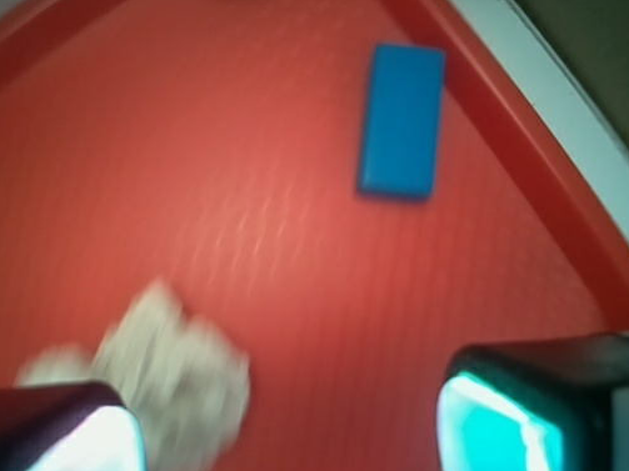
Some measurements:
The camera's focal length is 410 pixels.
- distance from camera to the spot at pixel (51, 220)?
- around 181 millimetres
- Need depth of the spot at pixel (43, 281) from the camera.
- around 177 millimetres
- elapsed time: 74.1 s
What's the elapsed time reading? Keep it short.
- 74.1 s
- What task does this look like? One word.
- Picking
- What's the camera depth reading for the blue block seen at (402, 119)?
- around 184 millimetres
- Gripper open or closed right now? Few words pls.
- Open, jaws apart
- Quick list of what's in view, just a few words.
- Blue block, crumpled whitish item, red tray, gripper fingers
